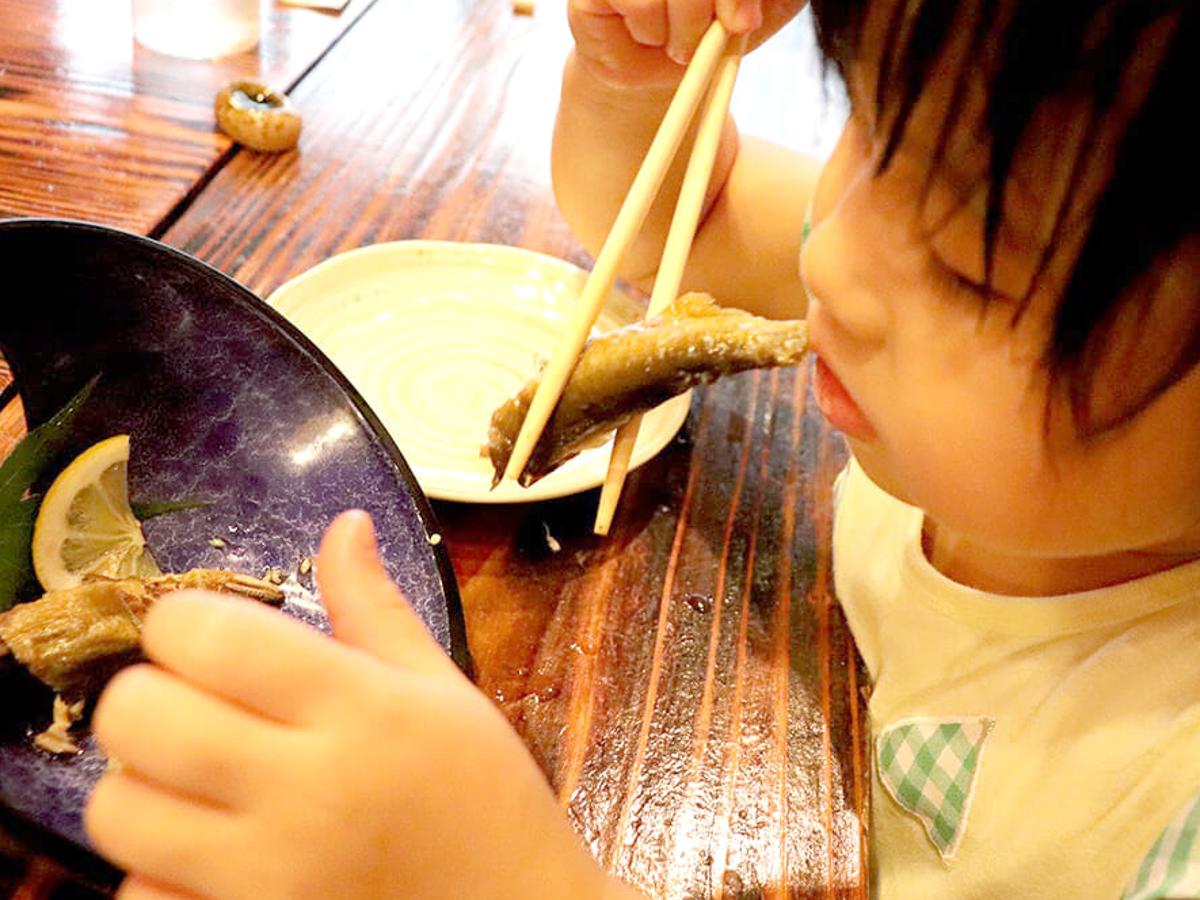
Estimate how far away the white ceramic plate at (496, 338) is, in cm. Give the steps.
Endpoints: (383, 242), (589, 490)
True size ≈ 12.4 cm
Apparent size = √((589 − 383)² + (490 − 242)²) = 322 px
Focal length ≈ 1370 px
Distance = focal length × true size ÷ apparent size = 1370 × 12.4 ÷ 322 = 52.8 cm
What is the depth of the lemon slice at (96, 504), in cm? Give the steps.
Endpoints: (115, 436), (149, 576)
True size ≈ 4.4 cm
Apparent size = √((149 − 115)² + (576 − 436)²) = 144 px
Distance = focal length × true size ÷ apparent size = 1370 × 4.4 ÷ 144 = 41.9 cm
